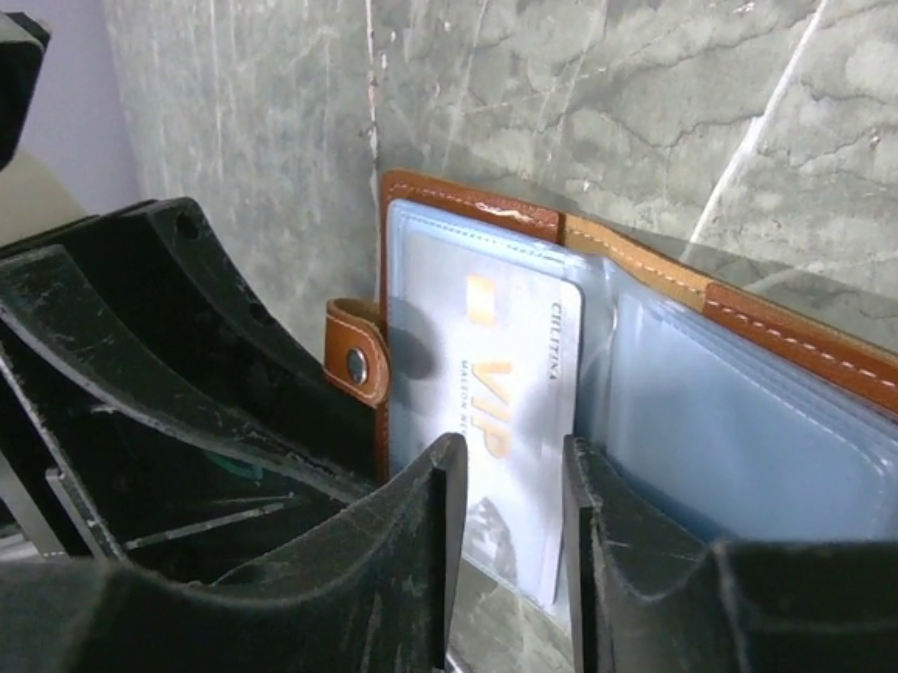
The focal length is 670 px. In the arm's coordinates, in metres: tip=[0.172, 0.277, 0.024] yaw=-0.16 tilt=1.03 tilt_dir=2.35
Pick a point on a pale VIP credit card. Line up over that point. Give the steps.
Pale VIP credit card: pixel (485, 325)
Where the gripper would land: (531, 446)
Error right in the picture ≈ -0.013 m
Error up in the picture ≈ 0.025 m
Picture right, in the arm's axes = (cos(yaw), sin(yaw)) = (cos(-0.16), sin(-0.16)) = (0.987, -0.159)
Picture up, in the arm's axes = (-sin(yaw), cos(yaw)) = (0.159, 0.987)
Move = error right × picture right + error up × picture up = -0.013 × (0.987, -0.159) + 0.025 × (0.159, 0.987) = (-0.009, 0.027) m
Target = tip + move = (0.172, 0.277) + (-0.009, 0.027) = (0.163, 0.304) m
Distance to move = √((-0.009)² + 0.027²) = 0.028 m
Lined up before the move (within 0.02 m)? 0.028 ≥ 0.02, so no
